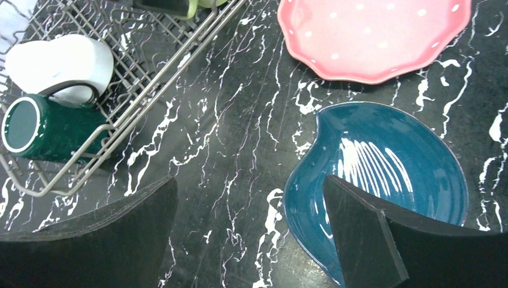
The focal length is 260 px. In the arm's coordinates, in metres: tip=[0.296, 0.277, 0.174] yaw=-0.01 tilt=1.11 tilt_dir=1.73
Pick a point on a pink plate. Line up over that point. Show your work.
Pink plate: at (364, 41)
Spot straight below the gripper: (286, 188)
Gap right in the picture ~ 0.091 m
Gap up in the picture ~ 0.159 m
Picture right, in the arm's axes = (cos(yaw), sin(yaw)) = (cos(-0.01), sin(-0.01)) = (1.000, -0.010)
Picture up, in the arm's axes = (-sin(yaw), cos(yaw)) = (0.010, 1.000)
Move = gap right * picture right + gap up * picture up = 0.091 * (1.000, -0.010) + 0.159 * (0.010, 1.000) = (0.093, 0.158) m
New position = tip + move = (0.296, 0.277) + (0.093, 0.158) = (0.389, 0.435) m
Distance to move = sqrt(0.093**2 + 0.158**2) = 0.183 m
Lined up already (within 0.02 m)? 0.183 >= 0.02, so no
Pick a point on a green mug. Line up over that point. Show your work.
Green mug: at (48, 128)
Spot straight below the gripper: (286, 188)
Gap right in the picture ~ -0.274 m
Gap up in the picture ~ 0.073 m
Picture right, in the arm's axes = (cos(yaw), sin(yaw)) = (cos(-0.01), sin(-0.01)) = (1.000, -0.010)
Picture up, in the arm's axes = (-sin(yaw), cos(yaw)) = (0.010, 1.000)
Move = gap right * picture right + gap up * picture up = -0.274 * (1.000, -0.010) + 0.073 * (0.010, 1.000) = (-0.273, 0.076) m
New position = tip + move = (0.296, 0.277) + (-0.273, 0.076) = (0.023, 0.353) m
Distance to move = sqrt((-0.273)**2 + 0.076**2) = 0.283 m
Lined up already (within 0.02 m)? 0.283 >= 0.02, so no
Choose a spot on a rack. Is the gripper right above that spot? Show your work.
Rack: at (133, 30)
Spot straight below the gripper: (286, 188)
Gap right in the picture ~ -0.238 m
Gap up in the picture ~ 0.251 m
Picture right, in the arm's axes = (cos(yaw), sin(yaw)) = (cos(-0.01), sin(-0.01)) = (1.000, -0.010)
Picture up, in the arm's axes = (-sin(yaw), cos(yaw)) = (0.010, 1.000)
Move = gap right * picture right + gap up * picture up = -0.238 * (1.000, -0.010) + 0.251 * (0.010, 1.000) = (-0.235, 0.253) m
New position = tip + move = (0.296, 0.277) + (-0.235, 0.253) = (0.061, 0.530) m
Distance to move = sqrt((-0.235)**2 + 0.253**2) = 0.345 m
Lined up (within 0.02 m)? 0.345 >= 0.02, so no
